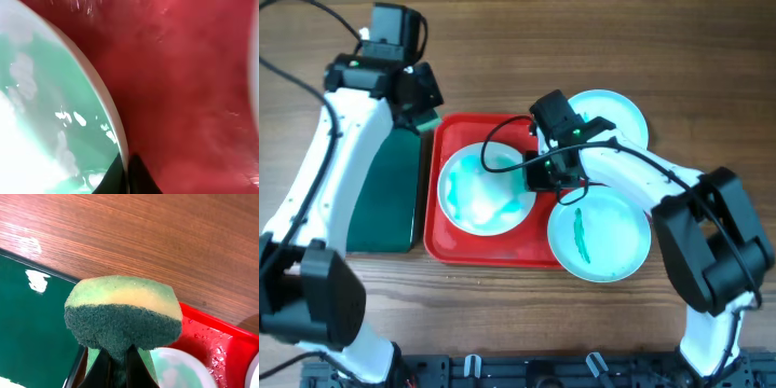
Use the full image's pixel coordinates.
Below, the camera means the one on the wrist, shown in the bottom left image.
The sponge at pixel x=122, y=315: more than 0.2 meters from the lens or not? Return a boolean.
False
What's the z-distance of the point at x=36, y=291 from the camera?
Maybe 0.245 meters.
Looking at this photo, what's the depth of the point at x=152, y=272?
0.279 meters or so.
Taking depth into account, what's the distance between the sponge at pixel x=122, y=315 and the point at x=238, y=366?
I'd say 0.305 meters.
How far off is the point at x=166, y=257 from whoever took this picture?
Somewhere near 0.283 meters.
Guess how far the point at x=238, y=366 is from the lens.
Close to 0.297 meters.
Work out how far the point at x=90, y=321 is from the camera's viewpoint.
Close to 0.082 meters.
